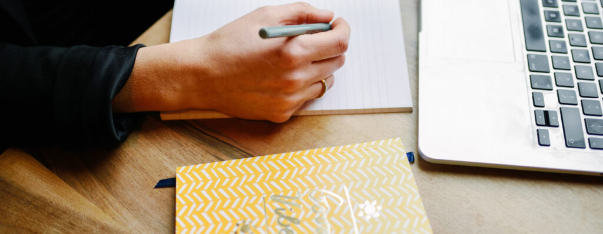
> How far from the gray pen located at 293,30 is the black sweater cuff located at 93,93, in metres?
0.21 metres
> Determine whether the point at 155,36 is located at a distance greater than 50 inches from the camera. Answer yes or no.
no
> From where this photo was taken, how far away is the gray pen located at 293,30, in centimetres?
43 centimetres
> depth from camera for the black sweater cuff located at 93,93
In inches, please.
17 inches
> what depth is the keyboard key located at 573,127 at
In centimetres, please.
43 centimetres
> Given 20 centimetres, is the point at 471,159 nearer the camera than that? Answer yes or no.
no
